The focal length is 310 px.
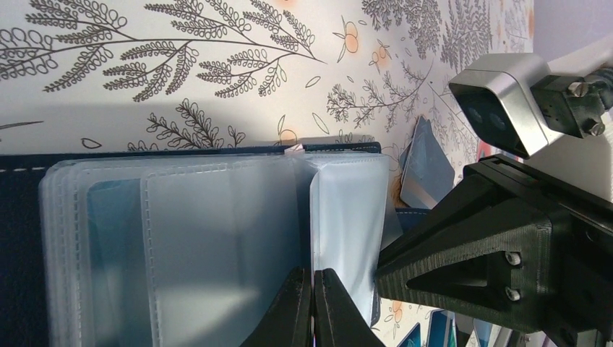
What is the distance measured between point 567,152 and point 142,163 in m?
0.174

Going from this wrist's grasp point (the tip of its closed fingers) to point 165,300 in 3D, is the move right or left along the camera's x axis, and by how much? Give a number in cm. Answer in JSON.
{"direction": "left", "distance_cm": 4.2}

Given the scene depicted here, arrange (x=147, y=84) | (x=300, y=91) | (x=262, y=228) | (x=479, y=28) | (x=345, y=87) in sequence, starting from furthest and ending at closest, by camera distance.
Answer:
(x=479, y=28), (x=345, y=87), (x=300, y=91), (x=262, y=228), (x=147, y=84)

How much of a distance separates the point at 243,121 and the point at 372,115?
8.6cm

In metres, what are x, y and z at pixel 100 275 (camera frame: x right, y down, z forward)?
(-0.050, 0.025, 0.075)

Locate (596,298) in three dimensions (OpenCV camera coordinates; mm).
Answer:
(120, 52, 129)

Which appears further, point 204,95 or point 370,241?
point 370,241

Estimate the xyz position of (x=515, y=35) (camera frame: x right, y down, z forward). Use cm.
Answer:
(28.2, -18.7, 42.1)

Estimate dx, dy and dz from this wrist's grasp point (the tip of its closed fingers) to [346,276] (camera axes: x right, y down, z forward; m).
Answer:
(0.016, 0.012, 0.045)

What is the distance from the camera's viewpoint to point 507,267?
0.477 ft

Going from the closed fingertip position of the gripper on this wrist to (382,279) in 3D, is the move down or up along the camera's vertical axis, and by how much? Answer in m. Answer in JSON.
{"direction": "down", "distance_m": 0.019}

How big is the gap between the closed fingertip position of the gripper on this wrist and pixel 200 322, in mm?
38

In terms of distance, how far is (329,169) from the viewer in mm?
127

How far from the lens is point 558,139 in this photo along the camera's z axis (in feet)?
0.475

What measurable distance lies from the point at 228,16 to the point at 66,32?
0.048 metres

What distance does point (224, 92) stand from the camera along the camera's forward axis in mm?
105

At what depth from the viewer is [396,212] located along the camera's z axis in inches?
7.46

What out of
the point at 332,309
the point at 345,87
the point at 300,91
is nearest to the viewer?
the point at 332,309

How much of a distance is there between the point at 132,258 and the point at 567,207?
0.172 metres

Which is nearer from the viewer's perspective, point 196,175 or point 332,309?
point 332,309

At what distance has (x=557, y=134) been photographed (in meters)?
0.132

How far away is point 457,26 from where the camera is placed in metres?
0.262

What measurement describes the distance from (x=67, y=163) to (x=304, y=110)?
8.6cm

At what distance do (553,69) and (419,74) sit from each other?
9.6cm

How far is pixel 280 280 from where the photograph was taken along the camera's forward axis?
11.8cm

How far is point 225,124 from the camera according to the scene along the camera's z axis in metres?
0.106
